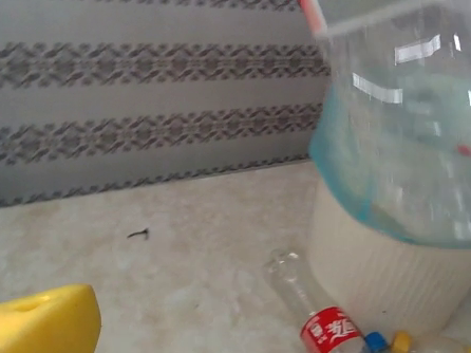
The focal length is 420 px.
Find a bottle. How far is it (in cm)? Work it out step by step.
Pixel: (333, 339)
Opposite edges: (301, 337), (342, 312)
Span in pixels = √((342 − 301)² + (337 − 312)²) = 48 px
Real span ≈ 5.7 cm
Depth = focal length × real span / span in pixels = 420 × 5.7 / 48 = 49.9 cm
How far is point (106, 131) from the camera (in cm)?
71.9
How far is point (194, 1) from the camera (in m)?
0.681
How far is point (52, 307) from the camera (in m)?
0.078
